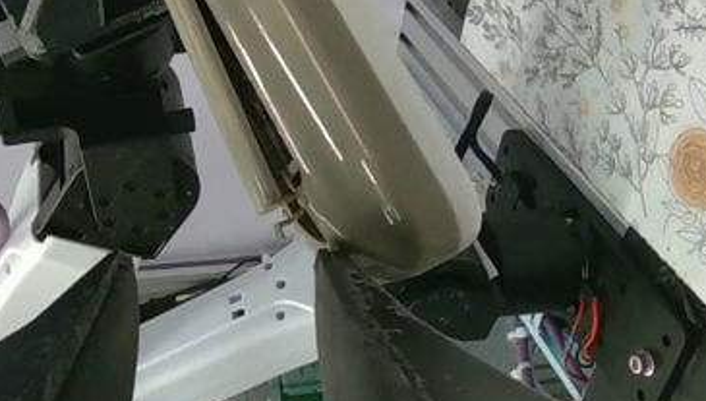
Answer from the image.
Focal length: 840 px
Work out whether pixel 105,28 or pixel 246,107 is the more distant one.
pixel 105,28

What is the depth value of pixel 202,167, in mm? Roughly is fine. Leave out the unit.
778

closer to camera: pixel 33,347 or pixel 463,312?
pixel 33,347

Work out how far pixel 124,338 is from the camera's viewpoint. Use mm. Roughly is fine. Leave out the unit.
117

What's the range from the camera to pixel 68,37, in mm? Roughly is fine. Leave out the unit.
200

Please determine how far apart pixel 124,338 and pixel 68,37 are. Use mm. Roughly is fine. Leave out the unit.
109

